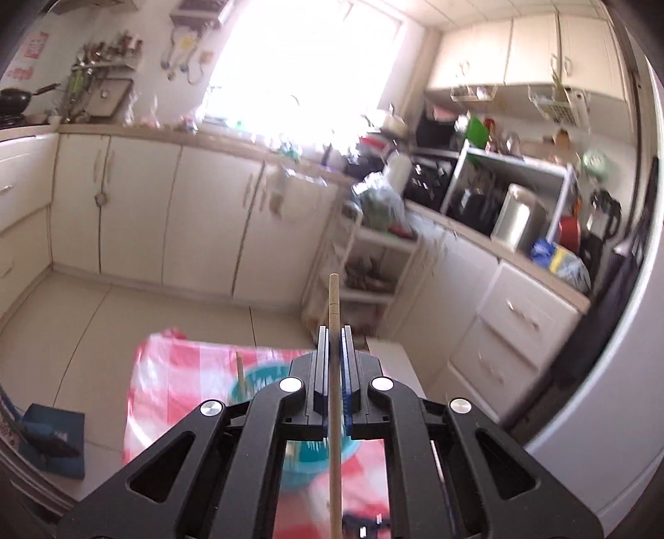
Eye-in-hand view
How far does the camera sit from point (308, 258)?
1256 mm
From this vantage point, how far off is point (264, 200)?
1062 mm
Guess how far point (305, 93) is from the lens.
1391 mm
